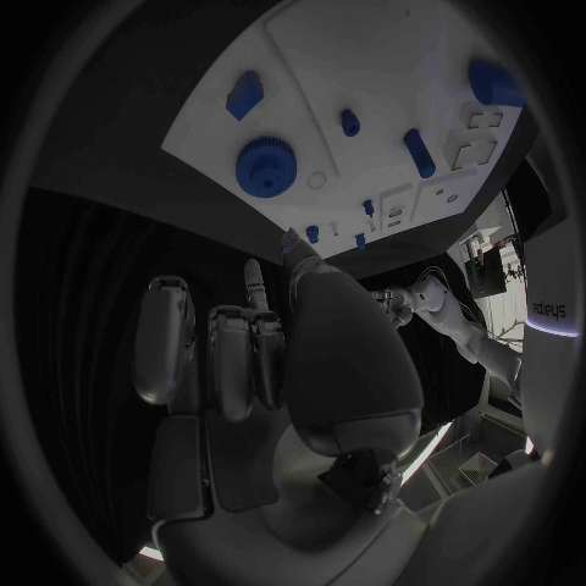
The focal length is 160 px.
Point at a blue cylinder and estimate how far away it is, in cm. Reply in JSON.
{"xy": [418, 149], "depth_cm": 9.6}
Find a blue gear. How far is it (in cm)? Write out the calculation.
Position in the image: (265, 167)
Edge pixels: (266, 137), (266, 197)
Size in pixels = 197 − 137 = 60 px
Actual size ≈ 4.9 cm
Depth = focal length × actual size ÷ size in pixels = 160 × 4.9 ÷ 60 = 13.1 cm
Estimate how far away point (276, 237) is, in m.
0.297
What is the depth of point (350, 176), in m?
0.156
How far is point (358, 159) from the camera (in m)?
0.134
